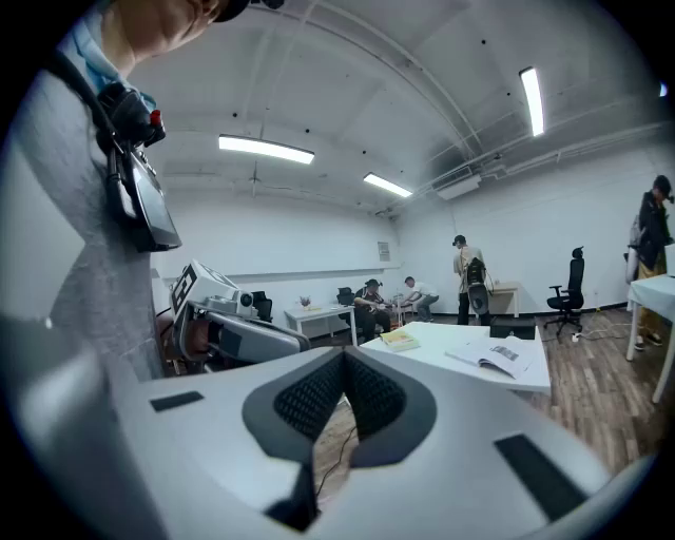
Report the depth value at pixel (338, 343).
290 centimeters
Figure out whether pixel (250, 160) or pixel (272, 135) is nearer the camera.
pixel (272, 135)
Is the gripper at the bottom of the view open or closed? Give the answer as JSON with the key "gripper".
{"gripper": "closed"}
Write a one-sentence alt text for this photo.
Fisheye view past a gripper into a white-walled room where several people work around white tables.
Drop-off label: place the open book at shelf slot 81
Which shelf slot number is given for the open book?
Slot 81
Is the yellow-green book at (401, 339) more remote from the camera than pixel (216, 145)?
no
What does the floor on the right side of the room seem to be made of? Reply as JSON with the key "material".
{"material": "wood or wood-look planks"}
